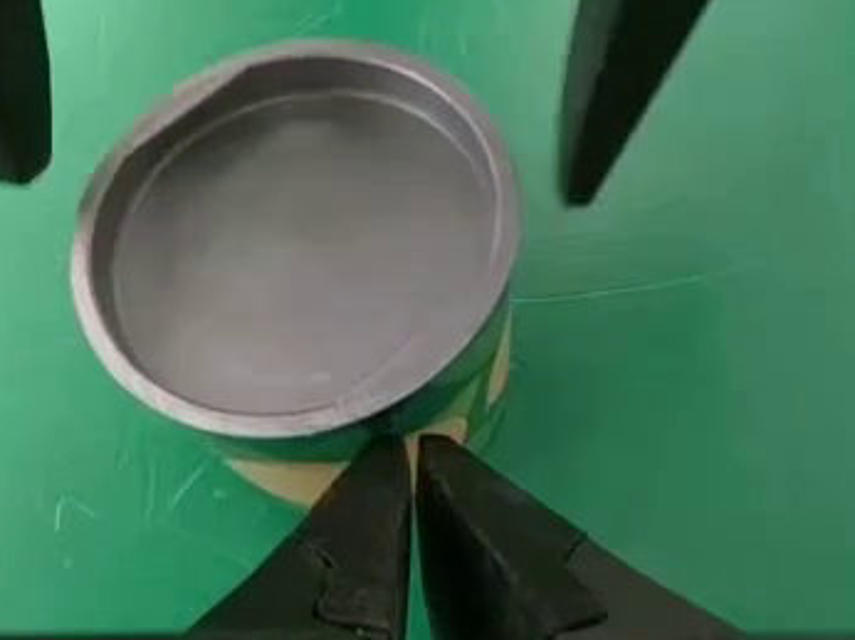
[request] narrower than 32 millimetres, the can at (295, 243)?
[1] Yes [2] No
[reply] 2
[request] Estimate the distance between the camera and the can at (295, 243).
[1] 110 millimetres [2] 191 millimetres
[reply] 1
